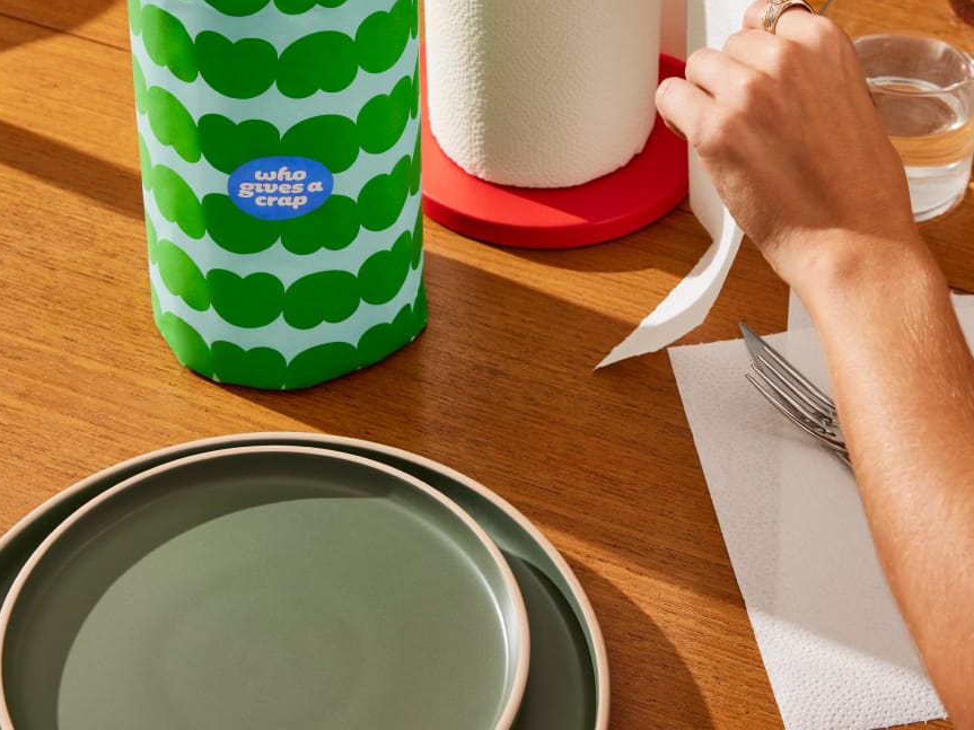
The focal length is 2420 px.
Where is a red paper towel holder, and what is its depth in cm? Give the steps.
Position in the image: (558, 204)
Endpoints: (424, 204), (686, 182)
Size in pixels = √((686 - 424)² + (204 - 182)²) = 263 px
True size ≈ 12.5 cm
Depth = focal length × true size / size in pixels = 2420 × 12.5 / 263 = 115.0 cm
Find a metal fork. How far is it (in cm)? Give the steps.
Position in the image: (793, 394)
Endpoints: (739, 324), (850, 465)
Size in pixels = √((850 - 739)² + (465 - 324)²) = 179 px
True size ≈ 7.8 cm
Depth = focal length × true size / size in pixels = 2420 × 7.8 / 179 = 105.5 cm
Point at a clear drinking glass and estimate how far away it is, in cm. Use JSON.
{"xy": [924, 76], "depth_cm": 120.1}
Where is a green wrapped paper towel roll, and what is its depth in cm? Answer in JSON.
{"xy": [275, 94], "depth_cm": 97.7}
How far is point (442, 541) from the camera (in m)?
0.97
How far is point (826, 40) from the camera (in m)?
1.01
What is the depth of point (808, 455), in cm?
103.5
